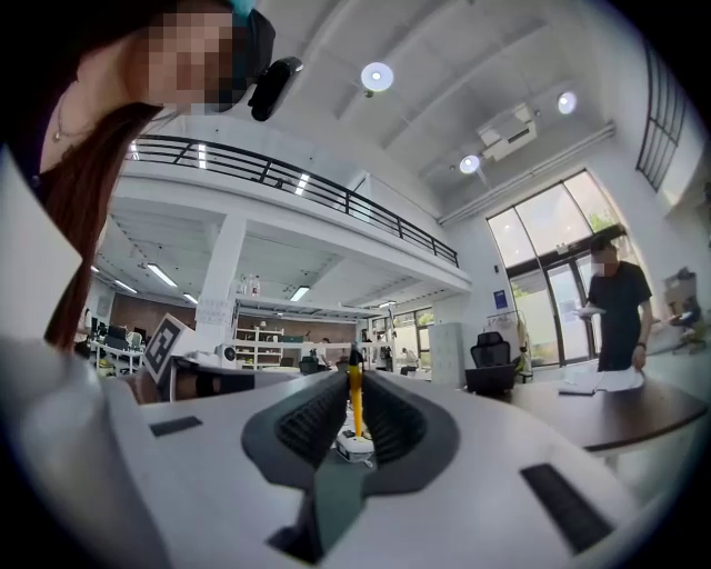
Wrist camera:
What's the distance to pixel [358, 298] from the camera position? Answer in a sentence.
The depth is 5.2 m.
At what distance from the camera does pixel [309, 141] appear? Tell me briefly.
Roughly 2.9 m.
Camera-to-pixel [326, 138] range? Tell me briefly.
Roughly 3.1 m.
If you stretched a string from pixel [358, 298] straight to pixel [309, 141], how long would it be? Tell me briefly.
Estimated: 4.3 m.
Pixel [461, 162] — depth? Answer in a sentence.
The depth is 3.1 m.
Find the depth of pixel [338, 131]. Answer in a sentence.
I'd say 3.2 m.
